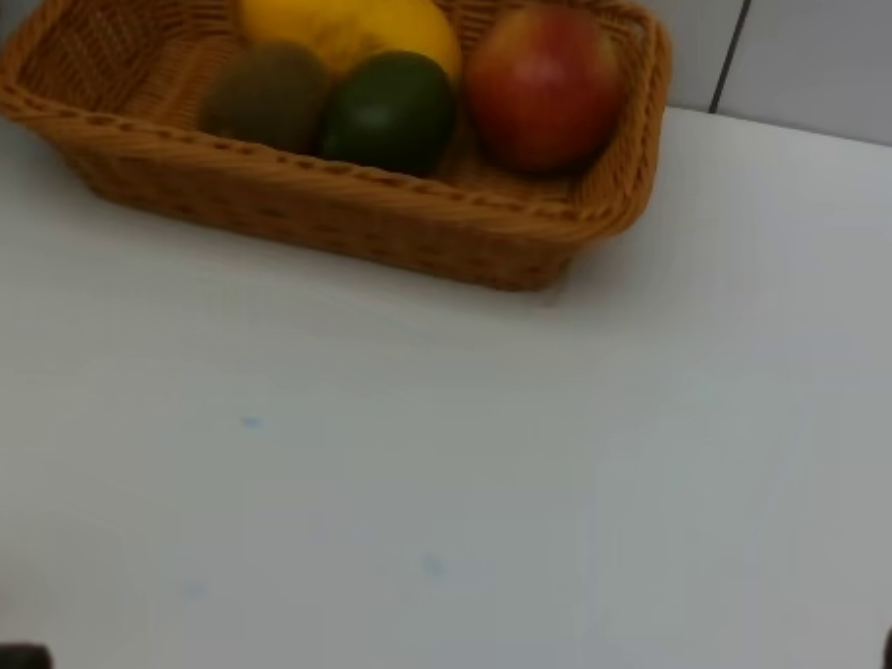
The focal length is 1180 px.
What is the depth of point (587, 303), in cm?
56.4
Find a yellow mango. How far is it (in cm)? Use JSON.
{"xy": [351, 14], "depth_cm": 60.5}
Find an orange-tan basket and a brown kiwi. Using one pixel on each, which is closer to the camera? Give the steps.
Orange-tan basket: at (108, 67), depth ~ 60.9 cm
Brown kiwi: at (265, 101), depth ~ 54.5 cm
Comparison: 54.5 < 60.9
Closer to the camera: brown kiwi
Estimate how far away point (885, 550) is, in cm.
47.9
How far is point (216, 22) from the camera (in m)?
0.666
